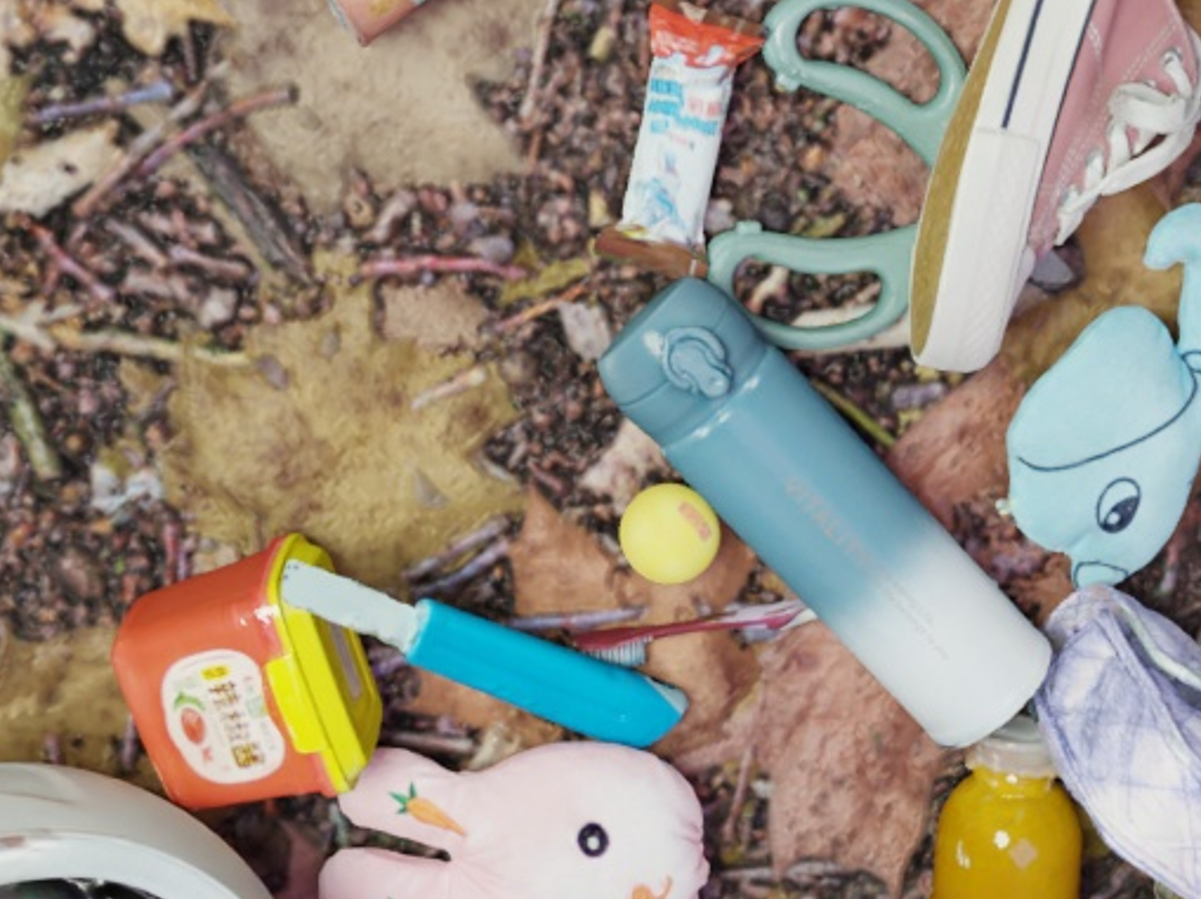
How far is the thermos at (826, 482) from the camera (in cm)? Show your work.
Opposite edges: (638, 311), (1013, 717)
Real size parallel to the image plane ≈ 22.0 cm
Size in the image = √((1013 - 638)² + (717 - 311)²) = 553 px
Focal length ≈ 2170 px
Distance from the camera = focal length · real size / size in the image = 2170 · 22.0 / 553 = 86.3 cm
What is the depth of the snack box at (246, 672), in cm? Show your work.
Opposite edges: (244, 558), (335, 794)
Real size parallel to the image plane ≈ 9.7 cm
Size in the image = √((335 - 244)² + (794 - 558)²) = 253 px
Distance from the camera = focal length · real size / size in the image = 2170 · 9.7 / 253 = 83.2 cm
